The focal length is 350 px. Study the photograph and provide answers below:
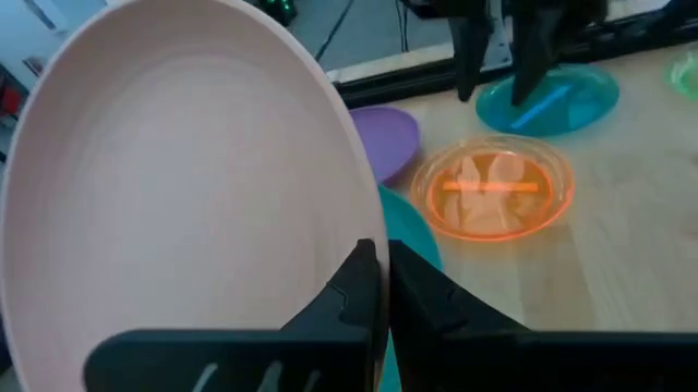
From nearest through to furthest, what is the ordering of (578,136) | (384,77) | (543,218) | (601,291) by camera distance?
(601,291), (543,218), (578,136), (384,77)

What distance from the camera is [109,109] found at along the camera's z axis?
16.0cm

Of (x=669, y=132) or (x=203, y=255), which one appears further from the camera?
(x=669, y=132)

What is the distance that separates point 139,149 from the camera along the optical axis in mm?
162

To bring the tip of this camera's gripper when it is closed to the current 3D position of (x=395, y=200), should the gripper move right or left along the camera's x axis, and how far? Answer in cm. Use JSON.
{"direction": "right", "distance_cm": 3.0}

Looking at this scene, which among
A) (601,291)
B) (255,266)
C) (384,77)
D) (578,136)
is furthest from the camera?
(384,77)

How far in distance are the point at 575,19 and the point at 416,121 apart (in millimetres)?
258

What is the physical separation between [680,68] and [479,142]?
22.9cm

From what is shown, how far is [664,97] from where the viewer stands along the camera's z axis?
377 mm

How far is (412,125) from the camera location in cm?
47.7

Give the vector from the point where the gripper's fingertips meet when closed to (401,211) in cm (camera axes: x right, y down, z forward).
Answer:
(3.5, -0.8, 20.9)

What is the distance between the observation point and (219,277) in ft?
0.511

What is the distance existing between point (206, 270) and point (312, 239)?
0.058 metres

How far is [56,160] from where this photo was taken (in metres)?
0.166

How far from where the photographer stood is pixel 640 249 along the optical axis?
10.81 inches

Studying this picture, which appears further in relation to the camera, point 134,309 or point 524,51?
point 524,51

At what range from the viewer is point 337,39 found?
281.5cm

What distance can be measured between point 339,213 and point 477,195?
0.936 ft

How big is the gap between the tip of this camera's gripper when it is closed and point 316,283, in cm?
3.6

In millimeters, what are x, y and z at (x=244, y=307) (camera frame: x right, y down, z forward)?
(-46, 46, 150)

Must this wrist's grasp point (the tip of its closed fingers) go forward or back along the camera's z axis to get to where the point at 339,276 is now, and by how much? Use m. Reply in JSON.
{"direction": "back", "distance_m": 0.031}

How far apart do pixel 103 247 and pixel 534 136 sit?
0.415 meters

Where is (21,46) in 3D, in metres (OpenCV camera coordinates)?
(-3.636, -1.685, 3.856)

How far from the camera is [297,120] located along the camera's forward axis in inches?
4.95

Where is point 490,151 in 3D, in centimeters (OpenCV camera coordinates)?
(16.0, -5.5, 40.8)

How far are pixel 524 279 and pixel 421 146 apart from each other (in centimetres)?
22.3

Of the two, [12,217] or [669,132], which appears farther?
[669,132]
